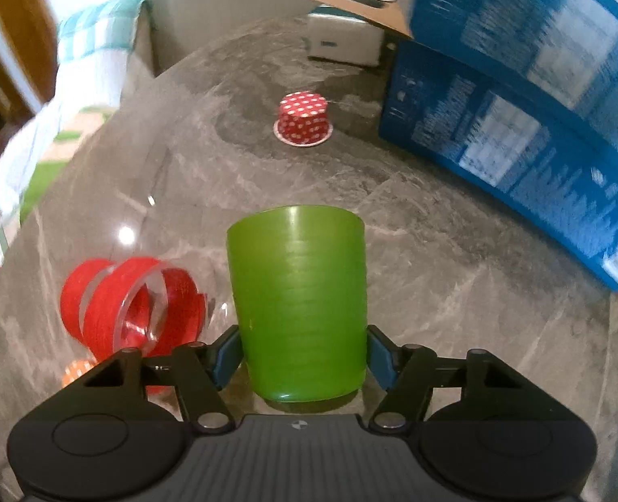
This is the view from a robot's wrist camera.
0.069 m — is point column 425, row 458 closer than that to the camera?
yes

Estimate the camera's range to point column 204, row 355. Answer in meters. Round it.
0.10 m

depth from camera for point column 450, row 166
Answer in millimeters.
236 mm

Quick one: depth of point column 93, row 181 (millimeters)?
234 mm

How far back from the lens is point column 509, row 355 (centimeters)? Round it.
17 cm

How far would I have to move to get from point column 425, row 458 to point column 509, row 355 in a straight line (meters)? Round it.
0.18 m

